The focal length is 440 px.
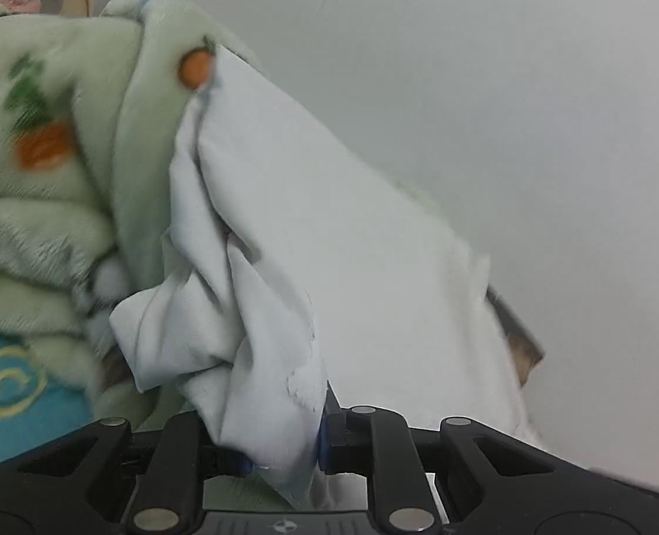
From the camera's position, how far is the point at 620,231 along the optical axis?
409 millimetres

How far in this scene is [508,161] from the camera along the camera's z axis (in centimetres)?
46.7

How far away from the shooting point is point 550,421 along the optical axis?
43.5 centimetres

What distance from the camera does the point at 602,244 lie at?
419 mm

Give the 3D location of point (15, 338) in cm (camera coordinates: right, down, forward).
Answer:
(-23.5, 5.2, 26.2)

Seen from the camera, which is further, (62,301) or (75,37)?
(62,301)

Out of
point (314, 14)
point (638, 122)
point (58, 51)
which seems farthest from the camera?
point (314, 14)

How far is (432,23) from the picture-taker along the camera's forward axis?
501 mm

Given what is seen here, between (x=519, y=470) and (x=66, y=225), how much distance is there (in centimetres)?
28.5

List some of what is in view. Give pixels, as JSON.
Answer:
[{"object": "white cloth", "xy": [329, 232]}]

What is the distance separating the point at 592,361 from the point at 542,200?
190 mm

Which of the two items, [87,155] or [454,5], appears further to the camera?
[454,5]

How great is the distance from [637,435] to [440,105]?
0.465m

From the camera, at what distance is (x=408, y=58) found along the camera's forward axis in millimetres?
516

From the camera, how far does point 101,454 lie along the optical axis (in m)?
0.073

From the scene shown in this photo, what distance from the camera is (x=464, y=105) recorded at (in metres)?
0.488

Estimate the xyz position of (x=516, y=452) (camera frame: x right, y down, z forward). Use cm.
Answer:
(4.1, 3.9, 8.2)

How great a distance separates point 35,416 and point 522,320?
0.477 m
